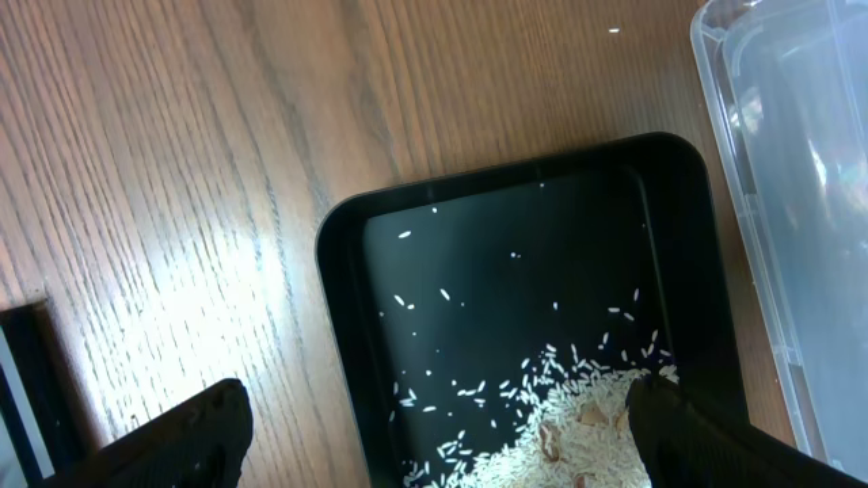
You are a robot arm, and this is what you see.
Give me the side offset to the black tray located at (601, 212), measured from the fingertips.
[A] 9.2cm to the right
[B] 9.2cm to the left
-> [A] 9.2cm to the right
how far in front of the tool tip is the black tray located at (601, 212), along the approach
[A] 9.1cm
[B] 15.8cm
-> [B] 15.8cm
